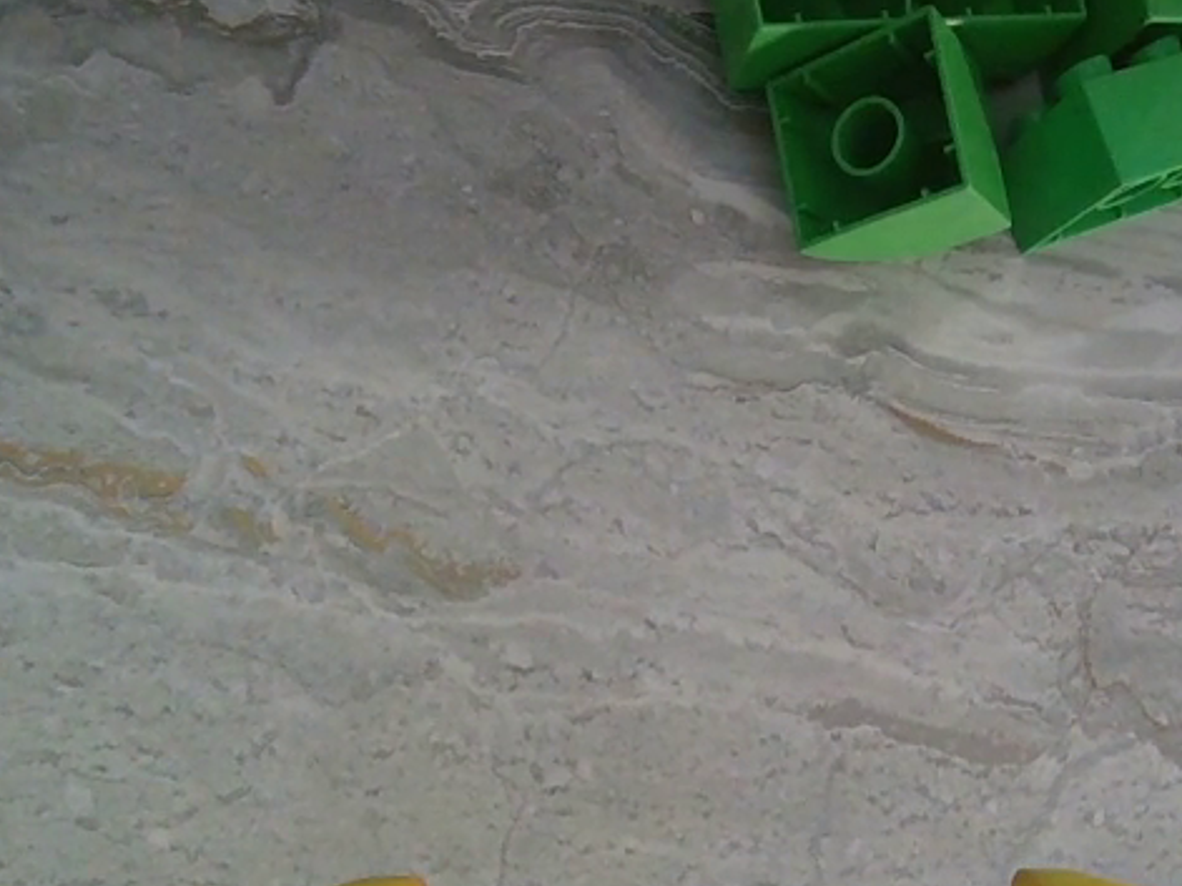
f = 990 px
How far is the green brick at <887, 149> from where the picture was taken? The range from the camera to the green brick at <887, 149> is 17.4 cm.
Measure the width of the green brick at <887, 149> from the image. The span of the green brick at <887, 149> from edge to edge is 3.6 cm.
